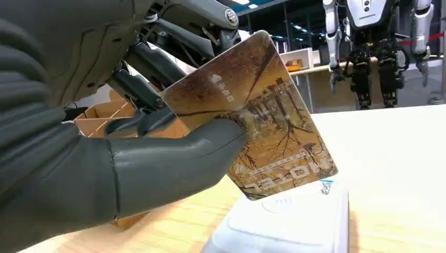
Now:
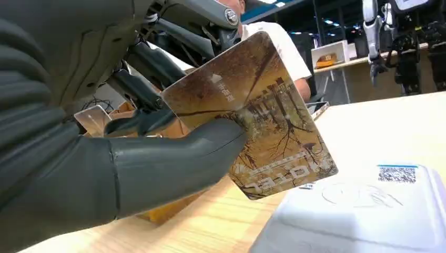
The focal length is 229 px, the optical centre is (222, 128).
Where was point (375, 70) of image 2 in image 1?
[334, 78]
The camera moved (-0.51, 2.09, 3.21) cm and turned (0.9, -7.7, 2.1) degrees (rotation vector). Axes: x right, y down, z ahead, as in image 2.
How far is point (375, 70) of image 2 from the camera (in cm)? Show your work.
Match in image 1: (334, 78)
Lens distortion: small
Corrected for the turn = (334, 78) rotated by (-0.9, 7.7, -2.1) degrees = (373, 73)
Disparity in y = 73 − 70 = 3 px, too small to triangulate
Depth ≈ 192.2 cm
